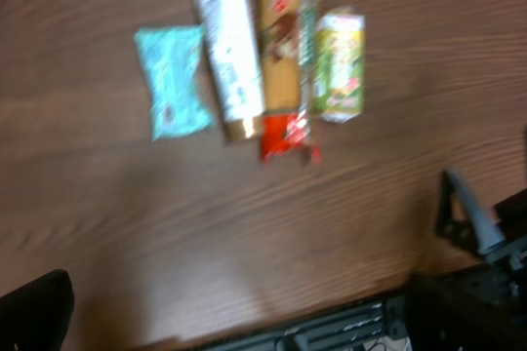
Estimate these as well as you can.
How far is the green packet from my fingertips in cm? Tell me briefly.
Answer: Distance from the fingertips to the green packet: 39.0 cm.
